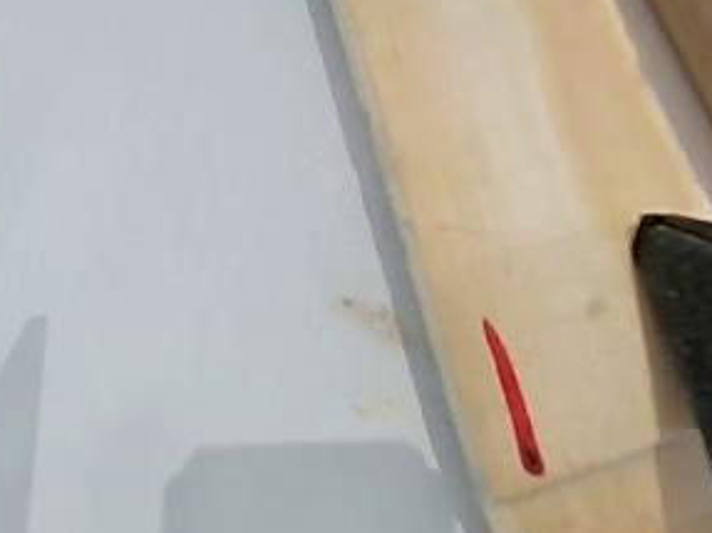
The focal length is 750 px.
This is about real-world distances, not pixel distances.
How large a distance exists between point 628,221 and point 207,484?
0.075 meters

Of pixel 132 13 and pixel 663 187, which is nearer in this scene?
pixel 663 187

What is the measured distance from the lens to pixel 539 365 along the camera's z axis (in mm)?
104

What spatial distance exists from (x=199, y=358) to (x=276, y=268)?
20 millimetres

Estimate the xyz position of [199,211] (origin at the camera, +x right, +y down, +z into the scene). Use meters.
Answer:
(-0.028, -0.010, 0.133)

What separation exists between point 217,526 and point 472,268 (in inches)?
2.24

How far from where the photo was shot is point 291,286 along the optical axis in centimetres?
12.7

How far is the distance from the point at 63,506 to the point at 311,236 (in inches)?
2.40

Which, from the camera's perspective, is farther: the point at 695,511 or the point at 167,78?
the point at 167,78

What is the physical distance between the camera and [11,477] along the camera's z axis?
12.6 cm

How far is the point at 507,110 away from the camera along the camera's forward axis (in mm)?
116

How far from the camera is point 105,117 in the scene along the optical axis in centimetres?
14.2

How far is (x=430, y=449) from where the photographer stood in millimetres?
116

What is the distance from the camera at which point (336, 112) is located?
0.434 ft

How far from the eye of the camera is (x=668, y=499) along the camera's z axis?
98mm

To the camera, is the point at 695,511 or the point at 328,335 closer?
the point at 695,511

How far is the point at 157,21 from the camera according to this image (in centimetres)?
14.5

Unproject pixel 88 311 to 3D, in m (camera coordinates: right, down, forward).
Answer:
(-0.048, 0.008, 0.132)

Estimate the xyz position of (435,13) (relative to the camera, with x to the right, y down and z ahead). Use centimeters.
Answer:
(1.3, -4.2, 12.2)

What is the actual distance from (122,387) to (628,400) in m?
0.079
